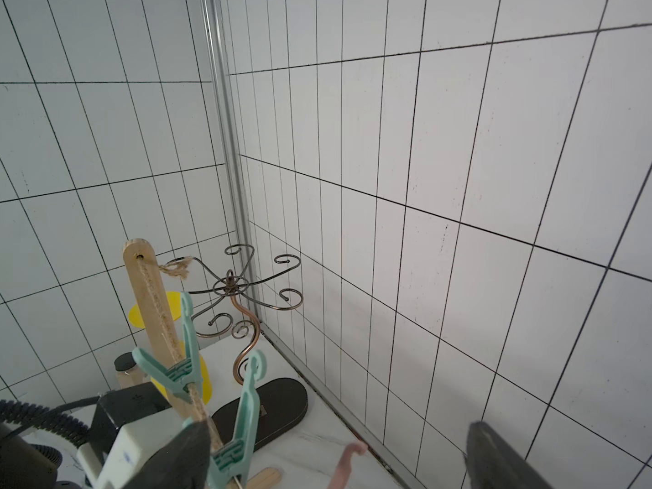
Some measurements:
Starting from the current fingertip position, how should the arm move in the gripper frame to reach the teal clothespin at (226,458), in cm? left 5.3 cm; down 5.4 cm; forward 2.8 cm
